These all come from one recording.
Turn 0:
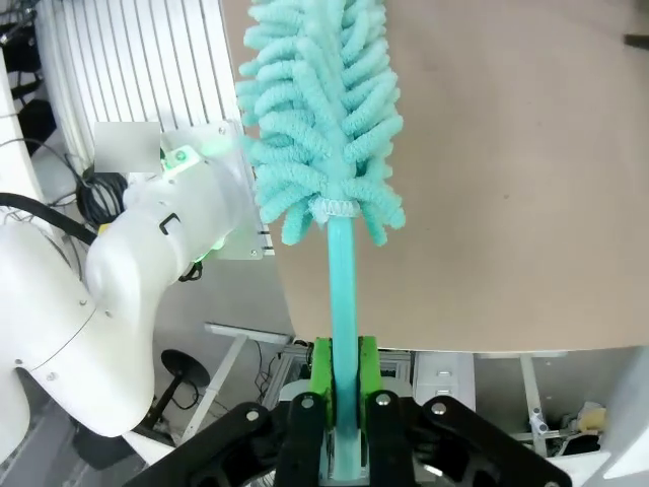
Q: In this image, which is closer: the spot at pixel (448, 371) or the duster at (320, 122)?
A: duster at (320, 122)
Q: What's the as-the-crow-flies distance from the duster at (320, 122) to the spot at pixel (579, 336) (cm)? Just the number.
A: 46.9
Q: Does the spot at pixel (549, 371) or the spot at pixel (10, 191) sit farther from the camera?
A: spot at pixel (549, 371)
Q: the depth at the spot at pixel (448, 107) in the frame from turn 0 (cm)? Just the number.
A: 30.4
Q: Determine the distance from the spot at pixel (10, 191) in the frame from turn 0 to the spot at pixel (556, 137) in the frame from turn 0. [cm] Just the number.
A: 92.2
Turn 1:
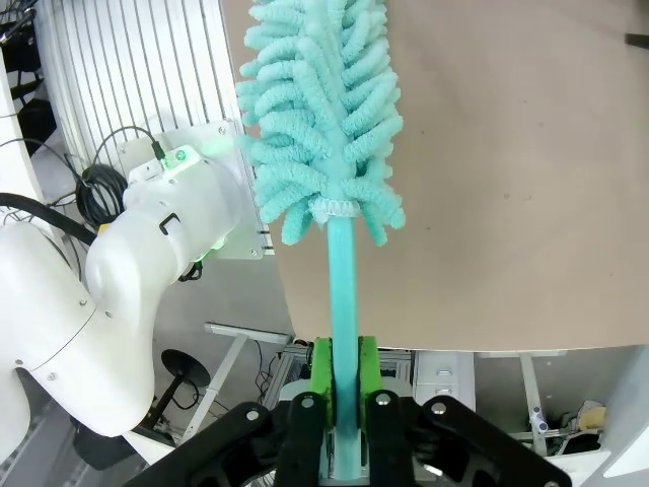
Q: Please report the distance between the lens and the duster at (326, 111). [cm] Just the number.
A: 11.6
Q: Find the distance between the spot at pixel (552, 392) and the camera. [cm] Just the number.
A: 168.7
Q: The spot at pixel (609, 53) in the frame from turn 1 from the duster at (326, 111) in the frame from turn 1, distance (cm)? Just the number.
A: 31.9
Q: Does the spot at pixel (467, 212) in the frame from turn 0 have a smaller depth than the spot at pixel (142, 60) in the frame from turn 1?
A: yes
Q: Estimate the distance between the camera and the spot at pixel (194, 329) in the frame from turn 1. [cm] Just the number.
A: 208.7
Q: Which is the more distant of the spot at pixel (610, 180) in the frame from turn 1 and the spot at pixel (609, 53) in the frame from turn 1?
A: spot at pixel (610, 180) in the frame from turn 1
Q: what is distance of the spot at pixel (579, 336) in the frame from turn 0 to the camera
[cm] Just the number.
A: 39.6
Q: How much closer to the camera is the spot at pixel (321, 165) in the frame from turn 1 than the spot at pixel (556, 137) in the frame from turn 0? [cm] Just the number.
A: 16.7
